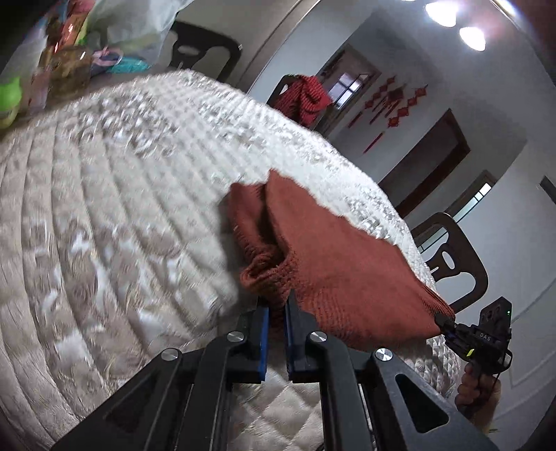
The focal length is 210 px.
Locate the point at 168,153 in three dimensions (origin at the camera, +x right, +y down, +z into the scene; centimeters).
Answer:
(-11.4, -9.2, 19.7)

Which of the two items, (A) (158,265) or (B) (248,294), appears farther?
(B) (248,294)

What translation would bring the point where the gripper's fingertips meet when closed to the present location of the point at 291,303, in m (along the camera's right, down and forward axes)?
(0.009, 0.000, -0.019)

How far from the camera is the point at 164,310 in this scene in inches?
4.24

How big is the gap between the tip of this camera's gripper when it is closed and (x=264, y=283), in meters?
0.009

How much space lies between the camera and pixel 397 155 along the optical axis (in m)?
2.135

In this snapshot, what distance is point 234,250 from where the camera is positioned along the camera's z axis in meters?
0.169

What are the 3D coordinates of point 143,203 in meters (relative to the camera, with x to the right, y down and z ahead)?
(-0.102, -0.028, 0.142)

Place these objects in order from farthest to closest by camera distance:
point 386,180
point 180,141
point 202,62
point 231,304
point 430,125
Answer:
point 386,180
point 430,125
point 202,62
point 180,141
point 231,304

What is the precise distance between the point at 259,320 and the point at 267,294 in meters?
0.034

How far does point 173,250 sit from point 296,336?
0.100 metres

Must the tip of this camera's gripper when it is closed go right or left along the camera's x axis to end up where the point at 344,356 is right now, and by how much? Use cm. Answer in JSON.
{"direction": "right", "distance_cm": 2.6}

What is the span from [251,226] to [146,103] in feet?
0.893

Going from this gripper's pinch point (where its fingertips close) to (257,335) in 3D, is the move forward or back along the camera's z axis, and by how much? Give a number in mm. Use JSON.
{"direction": "back", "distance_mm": 46}

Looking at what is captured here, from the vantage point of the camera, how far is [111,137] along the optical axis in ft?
0.519

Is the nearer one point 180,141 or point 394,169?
point 180,141

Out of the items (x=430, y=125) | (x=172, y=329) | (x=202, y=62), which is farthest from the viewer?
(x=430, y=125)

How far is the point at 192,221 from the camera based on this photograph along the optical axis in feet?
0.533

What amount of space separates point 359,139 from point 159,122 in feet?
10.404

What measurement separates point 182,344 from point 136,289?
0.042m

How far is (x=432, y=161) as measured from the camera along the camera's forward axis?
242.2 centimetres

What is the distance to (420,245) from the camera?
8.321 ft

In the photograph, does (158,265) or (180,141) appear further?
(180,141)

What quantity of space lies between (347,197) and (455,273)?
56.4 centimetres

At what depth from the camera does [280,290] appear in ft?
0.430

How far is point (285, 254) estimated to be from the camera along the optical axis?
0.513 feet

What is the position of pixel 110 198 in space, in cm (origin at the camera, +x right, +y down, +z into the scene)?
(-12.5, -3.1, 12.6)
